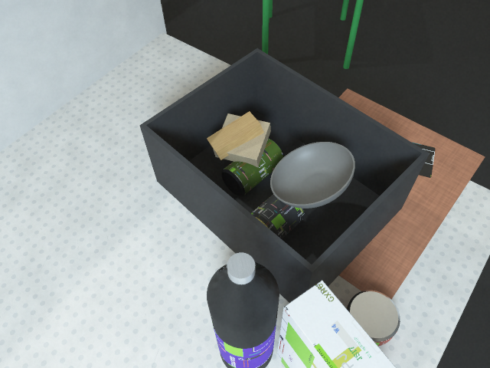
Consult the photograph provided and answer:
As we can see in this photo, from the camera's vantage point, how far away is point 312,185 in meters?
0.80

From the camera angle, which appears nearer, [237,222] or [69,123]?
[237,222]

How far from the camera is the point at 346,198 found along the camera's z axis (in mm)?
880

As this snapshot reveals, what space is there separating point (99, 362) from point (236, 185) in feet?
1.27

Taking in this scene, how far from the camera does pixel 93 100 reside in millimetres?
1064

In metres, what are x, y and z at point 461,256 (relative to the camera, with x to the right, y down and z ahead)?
(0.397, 0.133, 0.805)

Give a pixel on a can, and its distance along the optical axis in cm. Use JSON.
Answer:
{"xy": [375, 315], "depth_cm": 70.9}

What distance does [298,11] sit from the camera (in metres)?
2.31

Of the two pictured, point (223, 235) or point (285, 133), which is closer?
point (223, 235)

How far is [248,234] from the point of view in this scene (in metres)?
0.71

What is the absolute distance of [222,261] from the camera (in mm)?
810

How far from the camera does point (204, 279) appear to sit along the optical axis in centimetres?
78.9

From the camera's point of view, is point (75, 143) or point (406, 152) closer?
point (406, 152)

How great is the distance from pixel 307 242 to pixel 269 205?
0.11m

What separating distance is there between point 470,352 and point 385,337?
796 mm

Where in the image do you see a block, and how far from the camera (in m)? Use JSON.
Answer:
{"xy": [235, 134], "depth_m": 0.839}

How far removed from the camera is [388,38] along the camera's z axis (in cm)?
216.5

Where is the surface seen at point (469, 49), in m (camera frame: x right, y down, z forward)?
(1.078, -0.645, 2.105)

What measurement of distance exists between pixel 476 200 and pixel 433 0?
1.87 m
